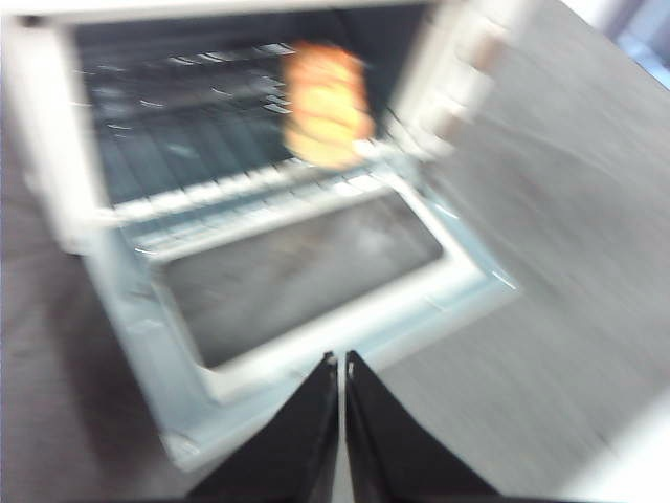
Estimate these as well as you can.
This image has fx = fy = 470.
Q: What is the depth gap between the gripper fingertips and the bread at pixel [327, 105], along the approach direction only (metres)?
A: 0.253 m
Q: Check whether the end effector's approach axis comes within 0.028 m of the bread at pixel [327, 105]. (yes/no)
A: no
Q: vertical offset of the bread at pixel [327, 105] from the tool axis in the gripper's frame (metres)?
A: up by 0.050 m
